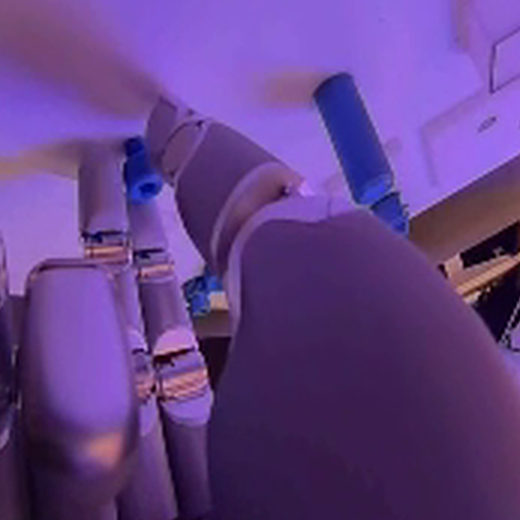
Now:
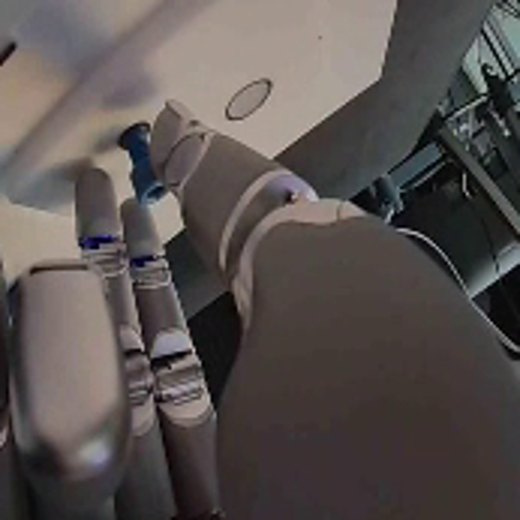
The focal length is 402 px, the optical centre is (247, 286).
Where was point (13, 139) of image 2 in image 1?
[451, 111]
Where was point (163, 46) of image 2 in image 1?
out of view
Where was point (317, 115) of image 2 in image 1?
out of view
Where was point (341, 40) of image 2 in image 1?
out of view
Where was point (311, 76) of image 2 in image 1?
out of view
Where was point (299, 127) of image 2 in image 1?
out of view
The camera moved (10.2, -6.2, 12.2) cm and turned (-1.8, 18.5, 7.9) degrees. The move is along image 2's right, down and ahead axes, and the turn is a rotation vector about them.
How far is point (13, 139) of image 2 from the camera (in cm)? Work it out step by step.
Match in image 1: (451, 111)
Lens distortion: too large to triangulate
Depth by eye: about 10.4 cm
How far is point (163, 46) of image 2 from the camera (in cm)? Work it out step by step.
Match in image 1: out of view, so can't triangulate
Depth by eye: about 10.4 cm
